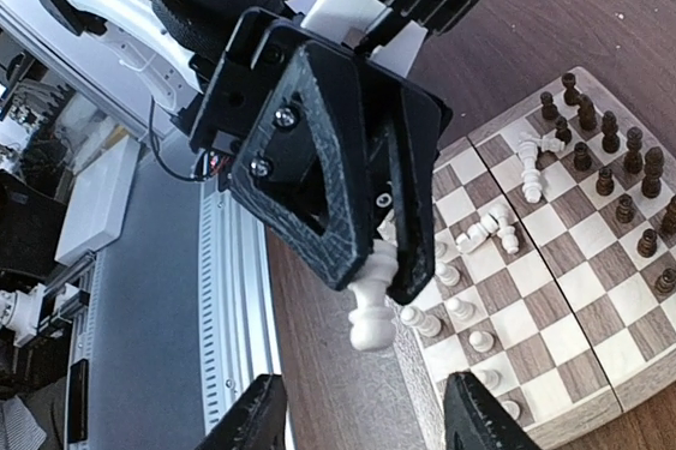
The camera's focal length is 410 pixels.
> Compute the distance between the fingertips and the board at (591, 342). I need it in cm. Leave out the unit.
23.0
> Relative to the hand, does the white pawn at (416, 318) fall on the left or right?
right
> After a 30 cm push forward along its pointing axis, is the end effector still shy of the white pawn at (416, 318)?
No.
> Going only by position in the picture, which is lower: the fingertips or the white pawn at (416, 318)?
The fingertips.
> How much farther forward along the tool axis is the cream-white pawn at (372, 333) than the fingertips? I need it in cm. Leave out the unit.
0.8
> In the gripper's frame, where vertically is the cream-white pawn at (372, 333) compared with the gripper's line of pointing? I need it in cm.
up 1.5
